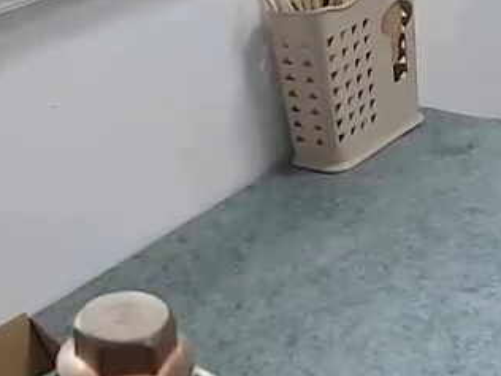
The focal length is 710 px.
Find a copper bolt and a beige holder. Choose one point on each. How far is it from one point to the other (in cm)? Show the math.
Copper bolt: pixel (126, 357), depth ≈ 11.6 cm
Beige holder: pixel (344, 56), depth ≈ 65.2 cm
Offset in the image plane ≈ 27.2 cm
Depth offset = 65.2 - 11.6 = 53.6 cm
Straight-line distance = √(offset in the image plane² + depth offset²) = √(27.2² + 53.6²) = 60.1 cm
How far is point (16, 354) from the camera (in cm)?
50.3
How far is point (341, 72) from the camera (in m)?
0.658
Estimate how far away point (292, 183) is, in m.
0.710
